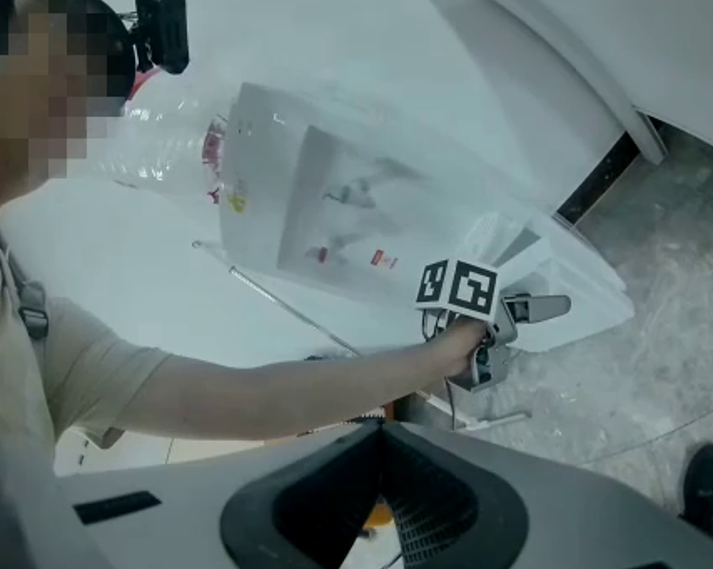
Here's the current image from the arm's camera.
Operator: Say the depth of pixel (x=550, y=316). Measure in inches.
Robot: approximately 10.5 inches
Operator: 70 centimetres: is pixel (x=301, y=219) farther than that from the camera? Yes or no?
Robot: no
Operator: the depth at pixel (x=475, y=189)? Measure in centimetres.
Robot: approximately 33.1 centimetres
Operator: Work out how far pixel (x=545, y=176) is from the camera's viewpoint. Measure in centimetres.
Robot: approximately 53.2 centimetres
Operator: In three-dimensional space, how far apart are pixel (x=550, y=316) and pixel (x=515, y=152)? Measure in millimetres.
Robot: approximately 459 millimetres
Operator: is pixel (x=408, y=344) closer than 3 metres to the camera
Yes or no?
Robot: yes
